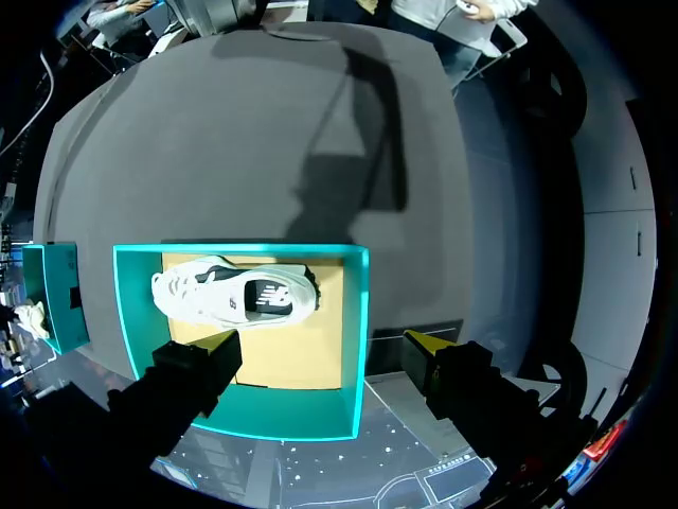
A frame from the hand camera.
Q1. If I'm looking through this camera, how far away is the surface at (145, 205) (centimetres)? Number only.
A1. 34.8

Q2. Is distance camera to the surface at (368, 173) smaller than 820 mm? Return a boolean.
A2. true

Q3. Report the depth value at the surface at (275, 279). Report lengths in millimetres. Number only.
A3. 288

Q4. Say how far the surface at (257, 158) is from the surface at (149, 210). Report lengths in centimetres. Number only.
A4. 26.0

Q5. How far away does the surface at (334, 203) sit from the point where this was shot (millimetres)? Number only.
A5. 386

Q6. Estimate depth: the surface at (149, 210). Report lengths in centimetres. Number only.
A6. 35.0

